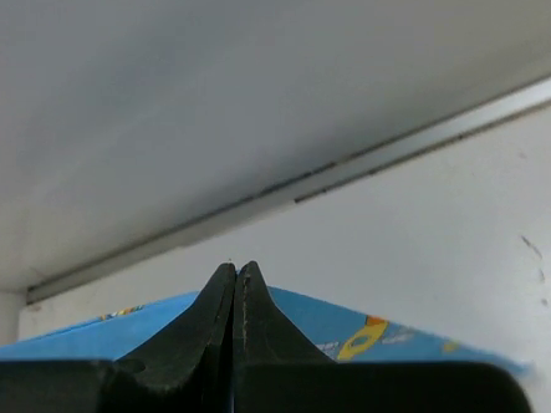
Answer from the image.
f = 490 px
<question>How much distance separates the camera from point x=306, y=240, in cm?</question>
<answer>58.1 cm.</answer>
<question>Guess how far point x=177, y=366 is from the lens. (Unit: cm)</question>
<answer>7.3 cm, roughly.</answer>
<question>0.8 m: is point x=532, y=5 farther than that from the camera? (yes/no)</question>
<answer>no</answer>
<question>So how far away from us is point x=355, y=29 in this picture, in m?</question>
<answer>Approximately 0.392 m.</answer>
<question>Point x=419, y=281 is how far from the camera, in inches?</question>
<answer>19.4 in, roughly.</answer>
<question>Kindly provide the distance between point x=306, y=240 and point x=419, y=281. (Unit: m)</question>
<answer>Roughly 0.143 m in a straight line.</answer>
